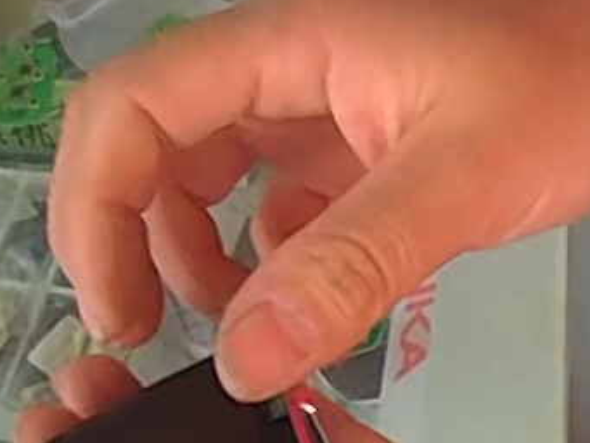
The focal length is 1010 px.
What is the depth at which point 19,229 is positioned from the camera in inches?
26.18

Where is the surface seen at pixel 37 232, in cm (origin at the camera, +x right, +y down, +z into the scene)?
(-16.4, 0.6, 66.2)

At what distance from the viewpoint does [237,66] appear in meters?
0.168

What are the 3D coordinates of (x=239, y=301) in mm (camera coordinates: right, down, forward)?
(-8, 12, 159)

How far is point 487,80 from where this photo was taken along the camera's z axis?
0.169 meters

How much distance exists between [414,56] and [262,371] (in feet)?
0.189

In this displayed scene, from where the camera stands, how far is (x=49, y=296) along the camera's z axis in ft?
2.114

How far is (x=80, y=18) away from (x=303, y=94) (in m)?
0.313

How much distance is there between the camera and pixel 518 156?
6.70 inches

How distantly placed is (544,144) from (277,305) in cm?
5.4

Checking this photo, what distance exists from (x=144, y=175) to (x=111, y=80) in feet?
0.055

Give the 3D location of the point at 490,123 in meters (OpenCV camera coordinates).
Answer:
(0.033, -0.017, 0.169)

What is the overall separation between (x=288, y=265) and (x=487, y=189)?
0.036 m

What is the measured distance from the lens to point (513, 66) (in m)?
0.171

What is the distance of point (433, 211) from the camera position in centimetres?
16.5

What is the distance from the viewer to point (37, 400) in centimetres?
61.4

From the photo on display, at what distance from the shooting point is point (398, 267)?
162mm
